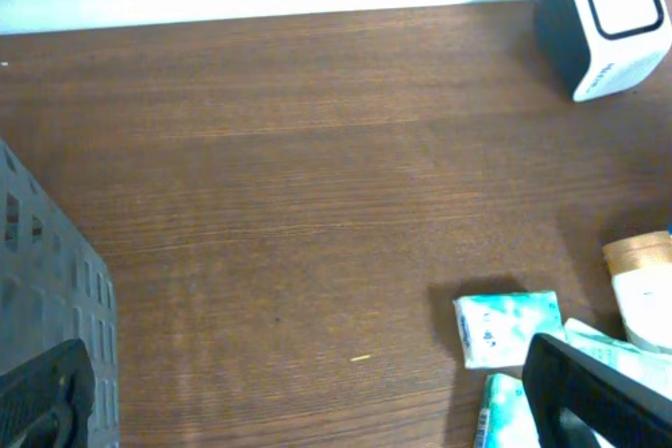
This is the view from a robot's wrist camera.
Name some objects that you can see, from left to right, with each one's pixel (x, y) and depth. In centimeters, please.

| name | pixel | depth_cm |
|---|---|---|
| teal and white packet | [494, 330] | 33.9 |
| teal and white packet | [505, 419] | 33.3 |

